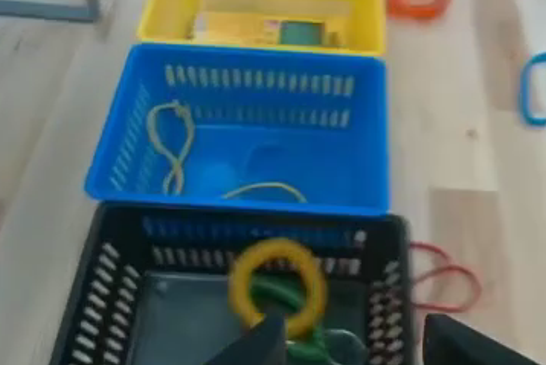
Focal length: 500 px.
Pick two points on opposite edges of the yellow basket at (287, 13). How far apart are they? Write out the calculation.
Actual span ≈ 15.3 cm
Edge pixels: (142, 13), (383, 13)
Span in the image = 383 - 142 = 241 px
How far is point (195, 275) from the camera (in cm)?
28.6
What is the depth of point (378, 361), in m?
0.246
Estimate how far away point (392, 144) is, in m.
0.341
